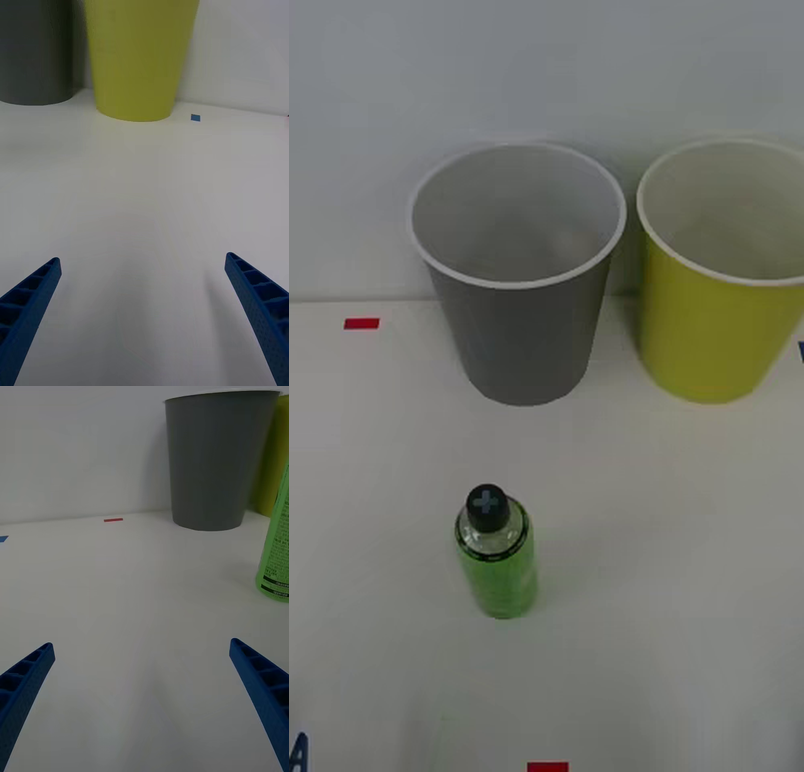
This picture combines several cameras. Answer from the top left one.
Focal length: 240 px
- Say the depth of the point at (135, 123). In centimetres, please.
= 44.0
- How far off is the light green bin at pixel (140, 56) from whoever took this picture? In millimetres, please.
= 369
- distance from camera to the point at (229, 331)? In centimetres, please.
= 15.3
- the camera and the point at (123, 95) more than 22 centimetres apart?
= yes
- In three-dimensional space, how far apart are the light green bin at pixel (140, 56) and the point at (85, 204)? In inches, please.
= 10.4
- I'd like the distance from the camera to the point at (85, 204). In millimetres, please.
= 245
